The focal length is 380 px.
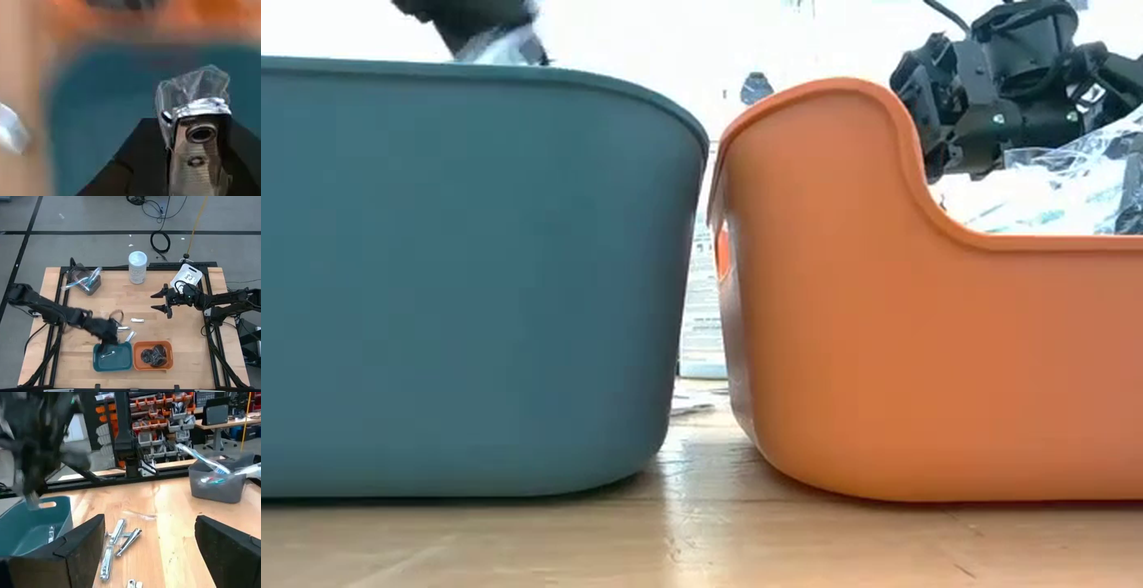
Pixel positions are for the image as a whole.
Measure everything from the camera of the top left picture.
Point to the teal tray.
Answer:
(129, 98)

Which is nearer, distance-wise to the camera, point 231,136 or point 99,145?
point 231,136

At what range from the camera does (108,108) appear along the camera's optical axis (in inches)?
10.28

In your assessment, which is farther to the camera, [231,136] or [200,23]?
[200,23]

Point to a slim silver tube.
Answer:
[192, 98]

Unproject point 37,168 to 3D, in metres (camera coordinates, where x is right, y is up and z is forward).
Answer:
(-0.056, -0.042, 0.243)

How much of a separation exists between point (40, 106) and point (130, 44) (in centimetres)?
8.8

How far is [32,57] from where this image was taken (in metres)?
0.265

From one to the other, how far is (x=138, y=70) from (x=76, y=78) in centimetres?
4.3

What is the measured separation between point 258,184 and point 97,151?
0.626 ft

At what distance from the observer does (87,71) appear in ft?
0.664

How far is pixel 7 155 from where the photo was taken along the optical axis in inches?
9.47

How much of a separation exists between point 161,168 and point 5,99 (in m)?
0.197

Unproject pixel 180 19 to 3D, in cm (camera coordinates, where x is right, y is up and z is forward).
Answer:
(4.0, 6.3, 30.3)

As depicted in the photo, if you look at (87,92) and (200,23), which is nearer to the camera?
(87,92)

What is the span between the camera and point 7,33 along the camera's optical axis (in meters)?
0.265

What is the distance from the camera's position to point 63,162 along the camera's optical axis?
0.805 ft

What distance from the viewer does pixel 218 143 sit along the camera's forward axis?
0.295ft

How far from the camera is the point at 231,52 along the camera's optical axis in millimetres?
228
